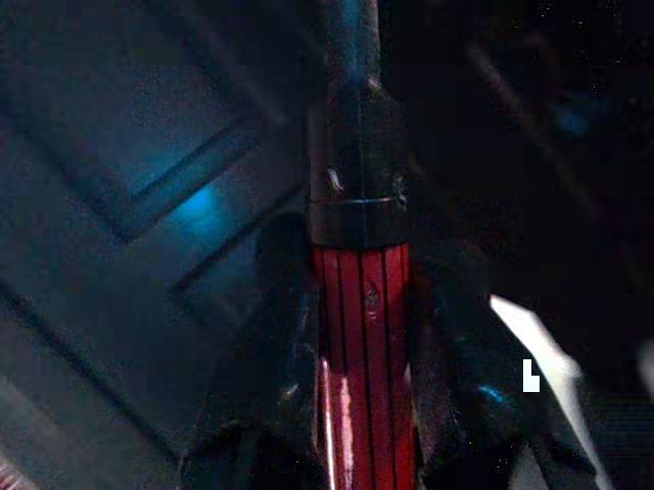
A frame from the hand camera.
Prompt: How far off is the red grip at column 360, row 338 from whoever took this picture?
Response: 3.5 inches

Prompt: Could you figure out which of pixel column 484, row 439 and pixel column 371, row 463 is farther away?
Response: Pixel column 371, row 463

Prompt: please estimate depth for pixel column 452, row 396
Response: 2.5 inches

Prompt: Estimate the distance from the camera to pixel column 332, row 243.
Response: 3.3 inches

Prompt: Report the depth value at pixel column 370, row 462.
Response: 3.7 inches

Prompt: I want to know how far pixel column 396, row 109 is from the camera.
Response: 3.4 inches

Prompt: For this image, determine the depth of pixel column 357, row 428.
Response: 3.7 inches

